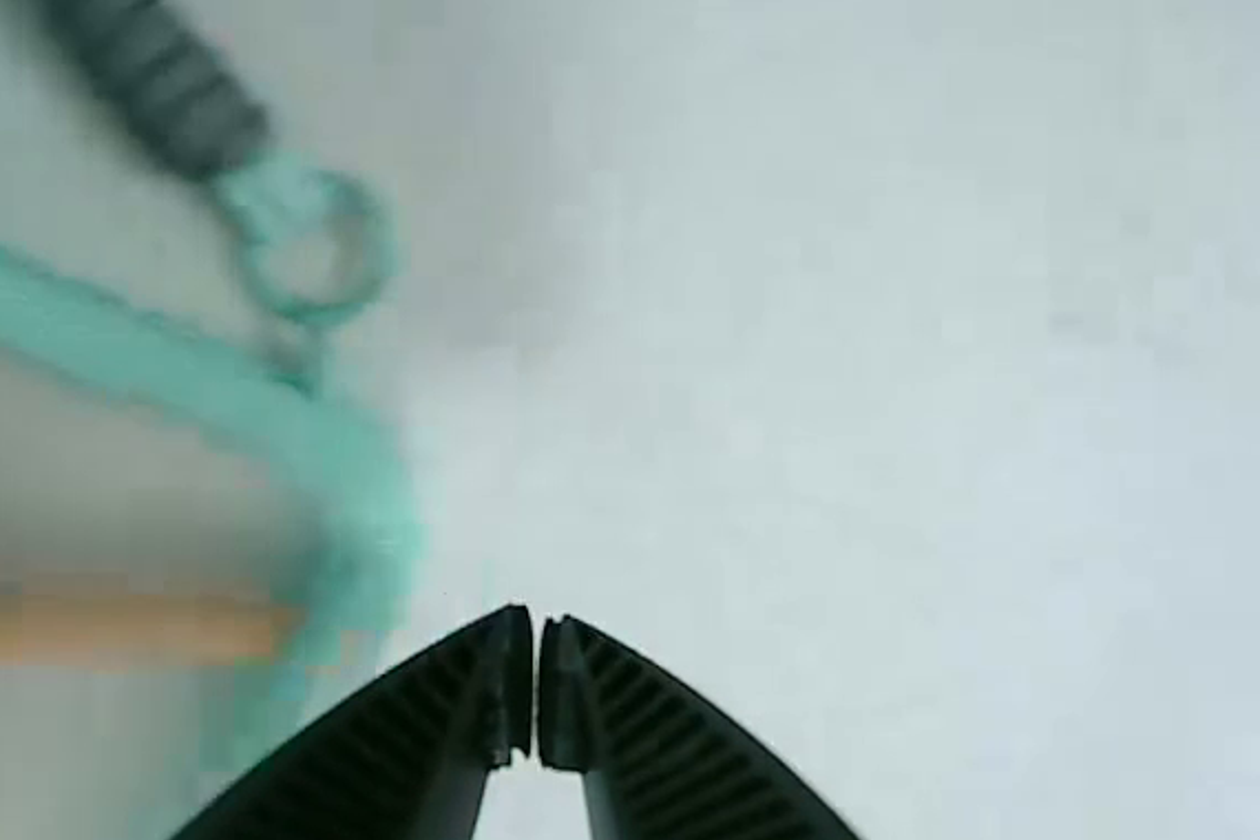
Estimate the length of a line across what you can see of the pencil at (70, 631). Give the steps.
Physical size ≈ 1.2 cm
Edge pixels: (69, 665), (72, 594)
Size in pixels = √((72 − 69)² + (665 − 594)²) = 71 px
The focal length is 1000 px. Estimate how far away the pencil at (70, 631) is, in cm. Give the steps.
Depth = focal length × physical size ÷ size in pixels = 1000 × 1.2 ÷ 71 = 16.9 cm
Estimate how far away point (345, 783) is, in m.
0.096
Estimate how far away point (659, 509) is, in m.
0.183
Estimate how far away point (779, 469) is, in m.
0.185
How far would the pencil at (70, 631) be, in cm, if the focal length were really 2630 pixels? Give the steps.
Depth = focal length × physical size ÷ size in pixels = 2630 × 1.2 ÷ 71 = 44.5 cm
